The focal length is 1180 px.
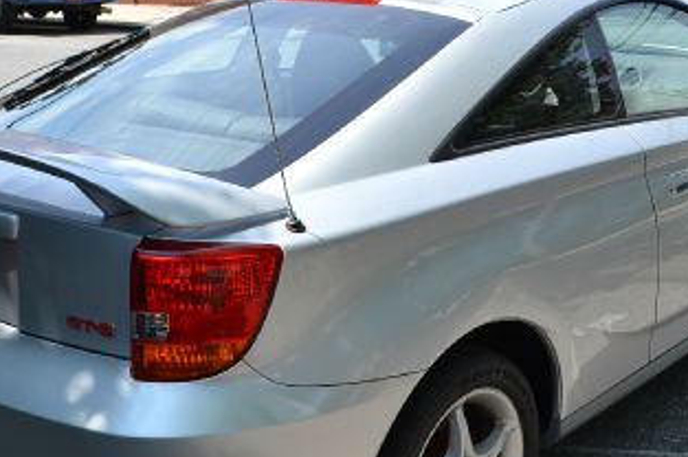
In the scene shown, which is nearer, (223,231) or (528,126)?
(223,231)

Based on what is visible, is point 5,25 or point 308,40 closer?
point 308,40

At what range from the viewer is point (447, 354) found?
2.96 meters

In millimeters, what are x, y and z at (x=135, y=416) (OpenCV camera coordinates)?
(-441, 397, 2510)

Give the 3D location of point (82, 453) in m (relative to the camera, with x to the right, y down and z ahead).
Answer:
(-0.56, 0.49, 2.57)

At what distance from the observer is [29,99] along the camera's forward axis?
378 centimetres

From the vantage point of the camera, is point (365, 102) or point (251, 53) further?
point (251, 53)

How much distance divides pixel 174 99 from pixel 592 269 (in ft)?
4.22

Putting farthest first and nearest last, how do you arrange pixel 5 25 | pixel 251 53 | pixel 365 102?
pixel 5 25, pixel 251 53, pixel 365 102

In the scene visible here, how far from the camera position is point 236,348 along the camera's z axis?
8.30 feet

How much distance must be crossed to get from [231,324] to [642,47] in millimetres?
2069

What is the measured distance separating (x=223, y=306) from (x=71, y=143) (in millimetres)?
723

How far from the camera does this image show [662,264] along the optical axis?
3.70 m

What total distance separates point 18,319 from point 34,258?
17cm

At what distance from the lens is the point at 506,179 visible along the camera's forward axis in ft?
10.1

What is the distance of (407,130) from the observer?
2965mm

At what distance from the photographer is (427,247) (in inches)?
111

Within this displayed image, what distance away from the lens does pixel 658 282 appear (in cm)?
369

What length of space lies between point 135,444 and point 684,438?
2267 mm

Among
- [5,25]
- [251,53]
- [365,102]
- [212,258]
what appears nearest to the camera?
[212,258]

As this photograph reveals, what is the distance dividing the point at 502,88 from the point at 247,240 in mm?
1030

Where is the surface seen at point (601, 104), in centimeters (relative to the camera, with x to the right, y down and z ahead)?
(79, -38, 362)

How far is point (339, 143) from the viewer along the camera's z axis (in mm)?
2871
